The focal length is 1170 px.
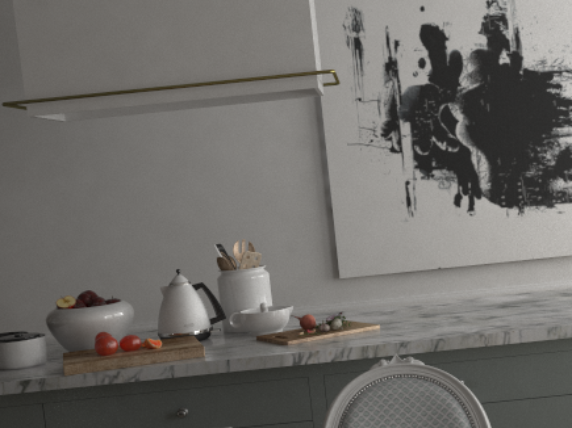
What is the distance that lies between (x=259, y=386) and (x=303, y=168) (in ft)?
6.45

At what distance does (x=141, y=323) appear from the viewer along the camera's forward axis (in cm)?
532

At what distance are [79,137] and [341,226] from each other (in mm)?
1227

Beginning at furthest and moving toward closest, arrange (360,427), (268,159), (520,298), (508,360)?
(268,159) → (520,298) → (508,360) → (360,427)

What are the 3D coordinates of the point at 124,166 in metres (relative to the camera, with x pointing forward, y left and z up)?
(5.30, 0.71, 0.21)

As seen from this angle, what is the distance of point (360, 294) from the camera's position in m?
5.24

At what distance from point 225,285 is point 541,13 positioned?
211cm

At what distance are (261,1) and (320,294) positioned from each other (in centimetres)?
192

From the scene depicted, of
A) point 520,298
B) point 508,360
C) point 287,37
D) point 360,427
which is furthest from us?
point 520,298

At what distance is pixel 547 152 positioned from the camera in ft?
16.8

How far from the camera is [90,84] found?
3685 millimetres

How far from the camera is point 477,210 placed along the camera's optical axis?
514 cm

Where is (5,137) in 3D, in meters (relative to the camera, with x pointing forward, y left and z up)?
(5.33, 1.23, 0.34)

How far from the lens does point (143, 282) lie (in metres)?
5.31

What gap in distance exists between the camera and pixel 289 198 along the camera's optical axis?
525 centimetres

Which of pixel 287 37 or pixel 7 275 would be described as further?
pixel 7 275

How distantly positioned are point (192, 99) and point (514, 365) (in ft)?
4.20

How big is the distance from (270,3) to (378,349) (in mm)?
1129

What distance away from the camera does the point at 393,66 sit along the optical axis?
5145 mm

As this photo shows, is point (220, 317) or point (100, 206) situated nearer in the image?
point (220, 317)

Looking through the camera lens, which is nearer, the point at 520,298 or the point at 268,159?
the point at 520,298

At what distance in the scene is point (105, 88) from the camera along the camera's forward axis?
3.68 meters

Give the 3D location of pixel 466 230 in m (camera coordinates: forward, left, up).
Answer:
(5.15, -0.80, -0.07)
